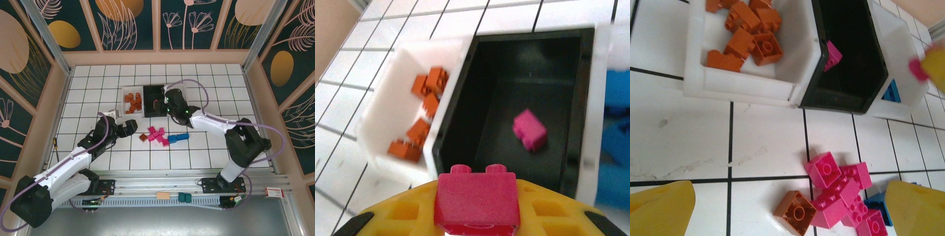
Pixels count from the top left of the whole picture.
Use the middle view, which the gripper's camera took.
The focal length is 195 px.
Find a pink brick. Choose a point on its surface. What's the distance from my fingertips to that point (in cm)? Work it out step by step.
Where the fingertips would meet: pixel (476, 191), depth ≈ 9.3 cm
Pink brick: pixel (477, 201), depth ≈ 7.2 cm
Forward = object depth - fingertip depth = 7.2 - 9.3 = -2.1 cm
Right of the fingertips ≈ 0.0 cm
Down from the fingertips ≈ -0.4 cm
Distance = sqrt(forward^2 + right^2 + down^2) = sqrt((-2.1)^2 + 0.0^2 + (-0.4)^2) = 2.1 cm
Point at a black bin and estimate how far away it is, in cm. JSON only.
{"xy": [487, 88], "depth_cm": 25.0}
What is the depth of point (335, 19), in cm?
55.9
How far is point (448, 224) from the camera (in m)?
0.07
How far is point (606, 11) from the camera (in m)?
0.26
